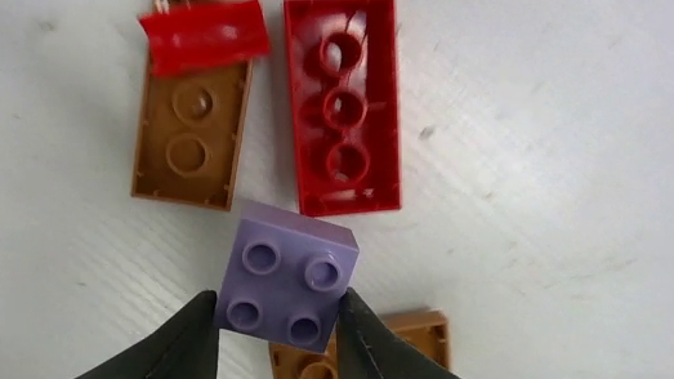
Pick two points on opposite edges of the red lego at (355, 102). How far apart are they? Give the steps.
True size ~ 3.1 cm
Opposite edges: (292, 106), (397, 101)
Apparent size = sqrt((397 - 292)**2 + (106 - 101)**2) = 105 px
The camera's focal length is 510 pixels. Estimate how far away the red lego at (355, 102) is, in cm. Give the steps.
Distance from the camera = focal length * true size / apparent size = 510 * 3.1 / 105 = 15.1 cm
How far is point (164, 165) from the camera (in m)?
0.160
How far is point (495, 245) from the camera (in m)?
0.186
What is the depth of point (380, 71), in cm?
14.9
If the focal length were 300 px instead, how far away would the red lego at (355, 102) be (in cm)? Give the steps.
Distance from the camera = focal length * true size / apparent size = 300 * 3.1 / 105 = 8.9 cm
